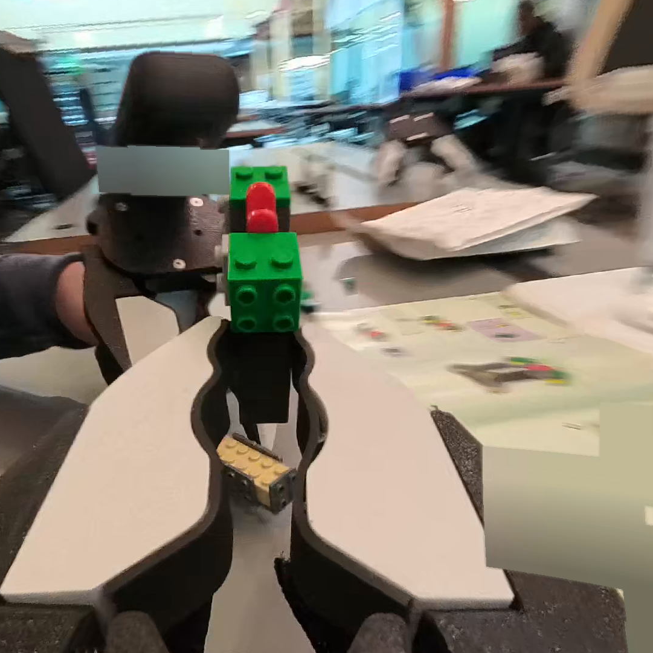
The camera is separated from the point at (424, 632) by six centimetres.
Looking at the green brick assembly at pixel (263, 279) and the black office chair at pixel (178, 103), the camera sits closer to the green brick assembly.
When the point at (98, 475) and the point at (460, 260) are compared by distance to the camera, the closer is the point at (98, 475).
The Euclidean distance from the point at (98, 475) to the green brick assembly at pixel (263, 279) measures five centimetres.
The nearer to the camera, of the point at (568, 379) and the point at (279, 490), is the point at (279, 490).
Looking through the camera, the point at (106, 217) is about twenty-four centimetres away.
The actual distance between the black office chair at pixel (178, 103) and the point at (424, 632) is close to nineteen centimetres.
